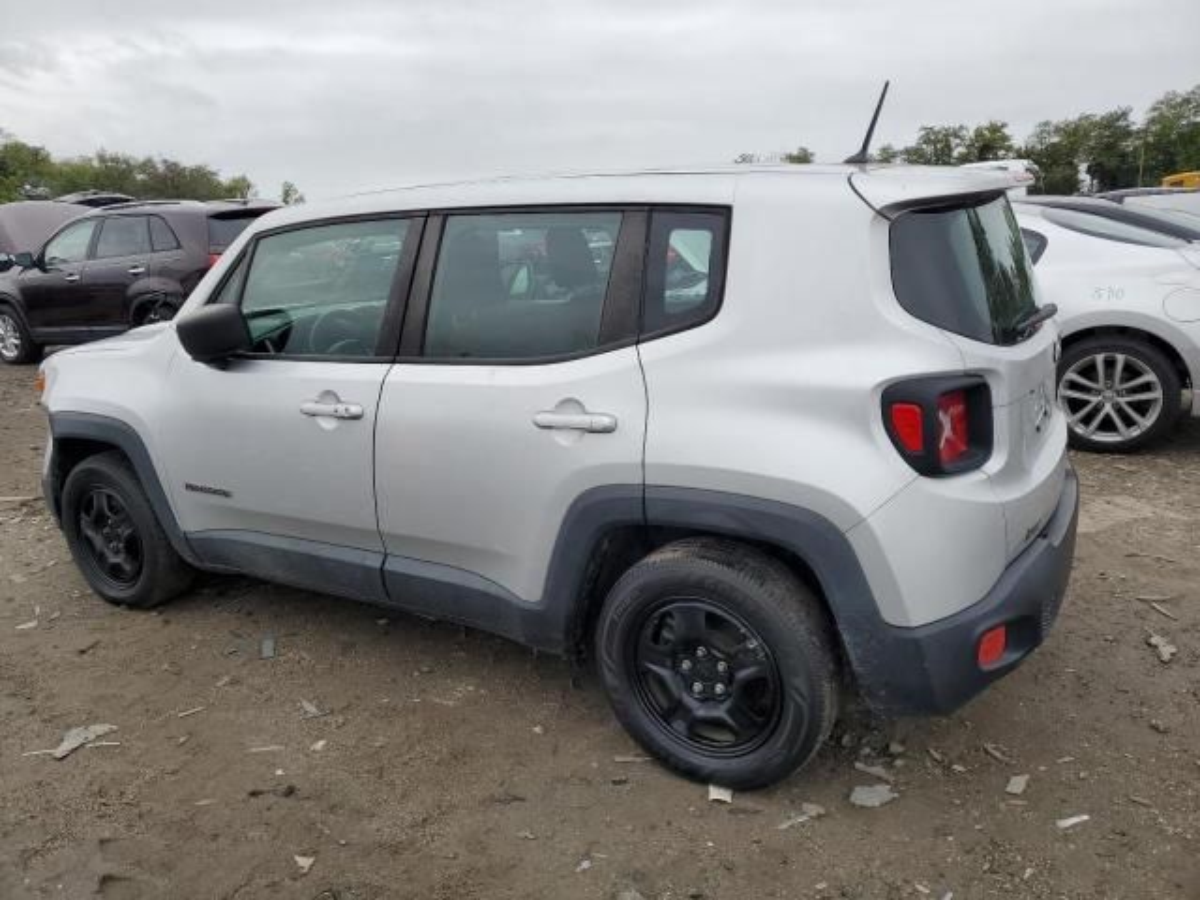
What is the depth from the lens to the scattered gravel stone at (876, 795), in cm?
268.2
